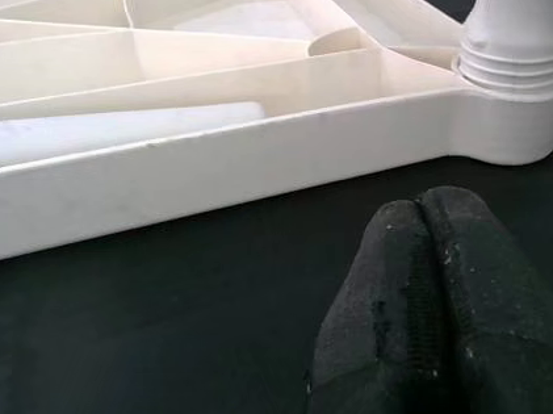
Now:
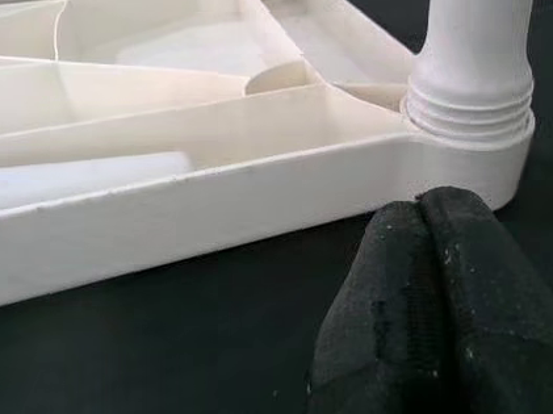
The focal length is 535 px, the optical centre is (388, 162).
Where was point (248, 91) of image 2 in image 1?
[311, 53]
